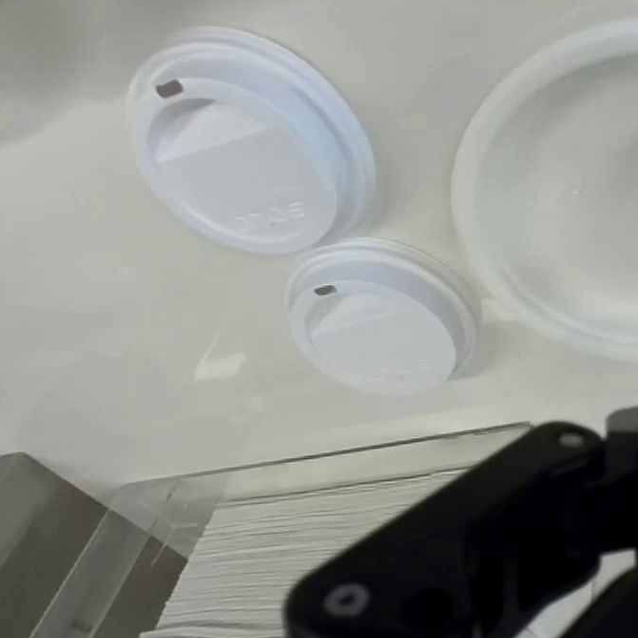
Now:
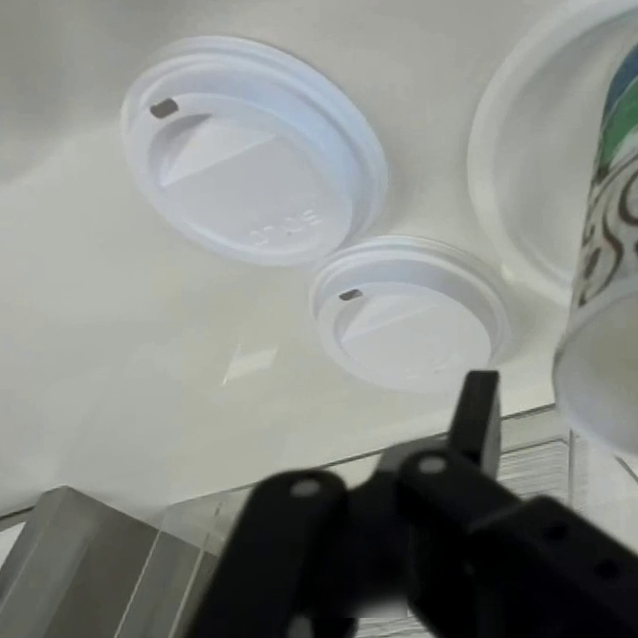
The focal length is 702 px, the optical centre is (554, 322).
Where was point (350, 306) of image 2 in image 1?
[324, 301]
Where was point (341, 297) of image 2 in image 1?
[316, 292]
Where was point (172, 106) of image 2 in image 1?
[177, 88]
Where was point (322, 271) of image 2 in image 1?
[302, 264]
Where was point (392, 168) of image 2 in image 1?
[380, 173]
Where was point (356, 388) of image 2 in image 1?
[322, 386]
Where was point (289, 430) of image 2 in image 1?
[252, 421]
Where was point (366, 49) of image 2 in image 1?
[368, 58]
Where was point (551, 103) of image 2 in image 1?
[536, 129]
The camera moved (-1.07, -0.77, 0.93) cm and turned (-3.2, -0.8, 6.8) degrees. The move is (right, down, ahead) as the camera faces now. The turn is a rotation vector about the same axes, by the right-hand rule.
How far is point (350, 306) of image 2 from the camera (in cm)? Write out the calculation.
In image 1: (324, 301)
Lens distortion: small
Corrected for the turn = (324, 301) rotated by (3.2, 0.8, -6.8) degrees = (331, 289)
Parallax in x = 331 - 350 = -19 px
Pixels from centre = 331 - 554 = -223 px
Depth = (focal length · move right - pixels from centre · move ahead) / parallax = (702 · (-1.07) - (-223) · 0.93) / (-19) = (-751.14 - (-207.39)) / (-19) = -543.75 / (-19) = 28.6 cm
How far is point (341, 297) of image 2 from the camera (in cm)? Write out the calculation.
In image 1: (316, 292)
Lens distortion: small
Corrected for the turn = (316, 292) rotated by (3.2, 0.8, -6.8) degrees = (322, 281)
Parallax in x = 322 - 341 = -19 px
Pixels from centre = 322 - 554 = -232 px
Depth = (focal length · move right - pixels from centre · move ahead) / parallax = (702 · (-1.07) - (-232) · 0.93) / (-19) = (-751.14 - (-215.76)) / (-19) = -535.38 / (-19) = 28.2 cm
